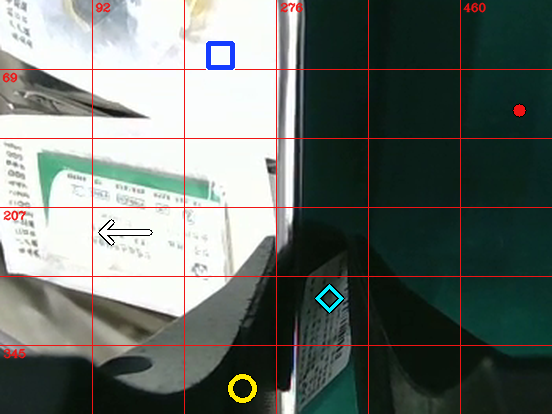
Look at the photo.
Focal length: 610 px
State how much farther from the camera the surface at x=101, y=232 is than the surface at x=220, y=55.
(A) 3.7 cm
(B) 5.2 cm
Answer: B
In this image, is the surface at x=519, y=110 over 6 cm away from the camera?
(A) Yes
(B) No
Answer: A
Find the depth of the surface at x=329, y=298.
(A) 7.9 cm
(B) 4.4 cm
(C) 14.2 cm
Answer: C
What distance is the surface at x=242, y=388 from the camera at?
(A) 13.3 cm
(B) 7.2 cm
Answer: B
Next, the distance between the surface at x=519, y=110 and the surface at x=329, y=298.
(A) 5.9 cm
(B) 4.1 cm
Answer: A
